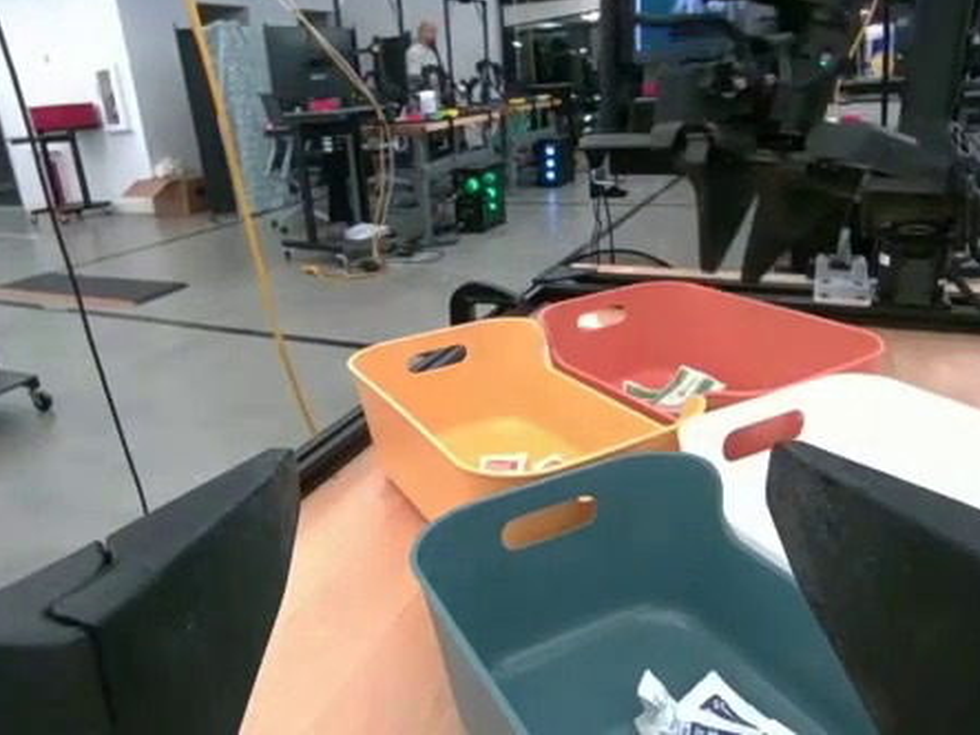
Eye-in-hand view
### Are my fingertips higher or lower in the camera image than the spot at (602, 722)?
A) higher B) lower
A

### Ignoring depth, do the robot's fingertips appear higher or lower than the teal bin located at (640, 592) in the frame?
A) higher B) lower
A

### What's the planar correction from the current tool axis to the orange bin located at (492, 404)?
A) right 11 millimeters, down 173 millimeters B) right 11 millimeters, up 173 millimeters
A

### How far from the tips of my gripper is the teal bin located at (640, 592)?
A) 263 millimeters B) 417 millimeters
A

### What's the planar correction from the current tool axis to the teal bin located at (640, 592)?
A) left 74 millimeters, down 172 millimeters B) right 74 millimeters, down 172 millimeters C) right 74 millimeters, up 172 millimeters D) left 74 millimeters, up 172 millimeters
B

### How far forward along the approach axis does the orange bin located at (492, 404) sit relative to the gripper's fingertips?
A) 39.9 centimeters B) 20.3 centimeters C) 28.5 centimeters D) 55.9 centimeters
A

